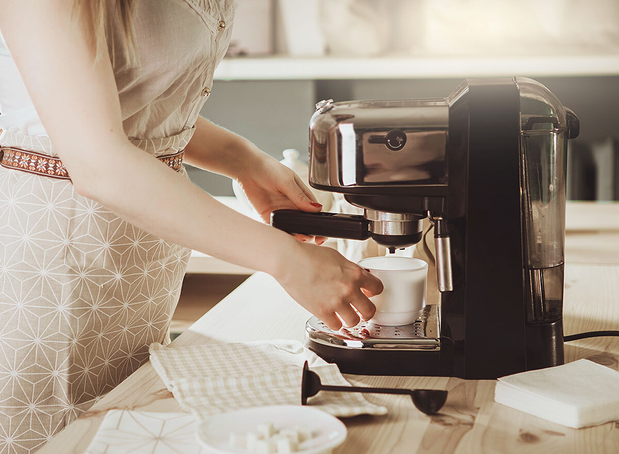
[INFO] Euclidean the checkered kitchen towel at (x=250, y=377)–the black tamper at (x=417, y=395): 7.2 inches
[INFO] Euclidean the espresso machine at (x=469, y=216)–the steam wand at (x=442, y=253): 2.0 inches
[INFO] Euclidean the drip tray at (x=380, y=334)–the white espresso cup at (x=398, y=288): 2.2 inches
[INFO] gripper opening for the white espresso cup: 3.1 inches
